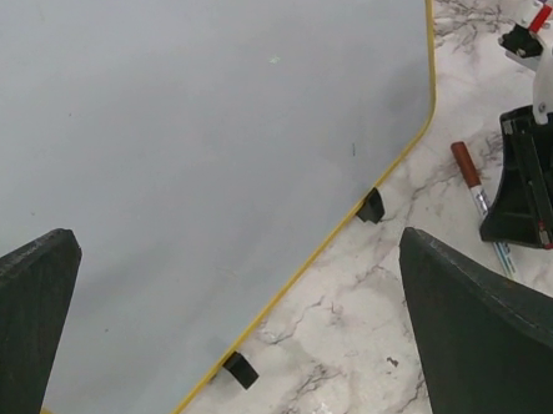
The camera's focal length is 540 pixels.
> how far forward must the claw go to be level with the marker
0.236 m
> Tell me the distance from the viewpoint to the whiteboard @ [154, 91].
0.230 m
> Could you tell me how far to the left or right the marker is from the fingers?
right: 0.179 m
